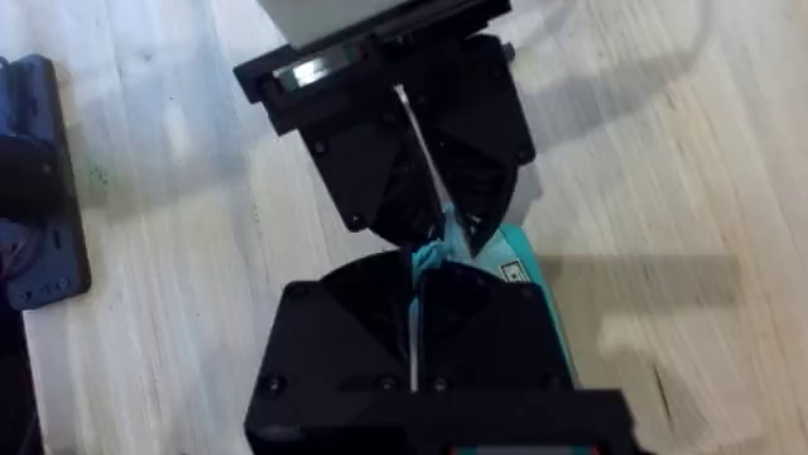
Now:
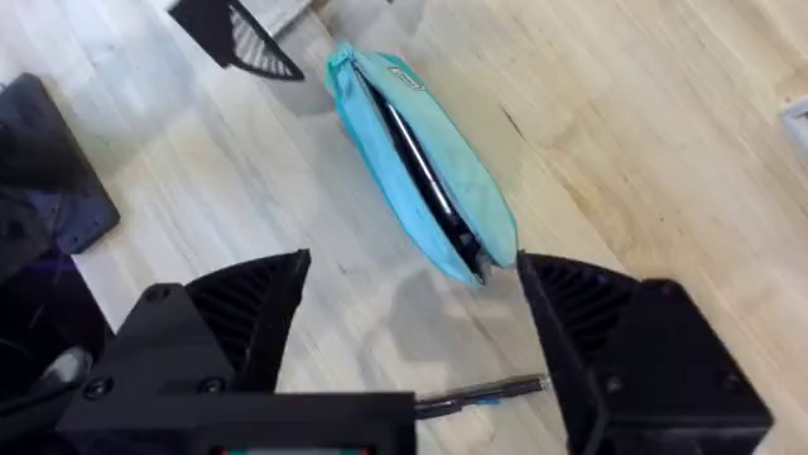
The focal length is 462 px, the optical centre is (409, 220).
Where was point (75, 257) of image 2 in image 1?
[26, 312]
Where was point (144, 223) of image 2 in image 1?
[117, 306]
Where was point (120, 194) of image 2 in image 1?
[100, 254]
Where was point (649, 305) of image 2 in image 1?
on the gripper
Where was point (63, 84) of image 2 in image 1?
[78, 85]
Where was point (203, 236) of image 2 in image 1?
[181, 358]
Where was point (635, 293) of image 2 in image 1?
on the gripper
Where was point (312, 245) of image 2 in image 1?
hidden
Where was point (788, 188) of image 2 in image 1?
out of view
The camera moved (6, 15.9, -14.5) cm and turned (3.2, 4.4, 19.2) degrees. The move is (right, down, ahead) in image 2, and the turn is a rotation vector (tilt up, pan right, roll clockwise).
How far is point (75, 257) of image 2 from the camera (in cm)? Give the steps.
Same point in image 1: (26, 312)
Lens distortion: small
Without the rotation = (26, 312) rotated by (-3.2, -4.4, -19.2) degrees = (16, 485)
Parallax in y = 485 − 257 = 228 px
Pixels from centre = 485 − 220 = 265 px
Depth = (focal length × move down − pixels from centre × move ahead) ÷ parallax = (462 × 15.9 − 265 × (-14.5)) ÷ 228 = (7345.8 − (-3842.5)) ÷ 228 = 11188.3 ÷ 228 = 49.1 cm
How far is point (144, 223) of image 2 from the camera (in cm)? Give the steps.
Same point in image 1: (117, 306)
Lens distortion: small
Without the rotation = (117, 306) rotated by (-3.2, -4.4, -19.2) degrees = (113, 442)
Parallax in y = 442 − 223 = 219 px
Pixels from centre = 442 − 220 = 222 px
Depth = (focal length × move down − pixels from centre × move ahead) ÷ parallax = (462 × 15.9 − 222 × (-14.5)) ÷ 219 = (7345.8 − (-3219)) ÷ 219 = 10564.8 ÷ 219 = 48.2 cm
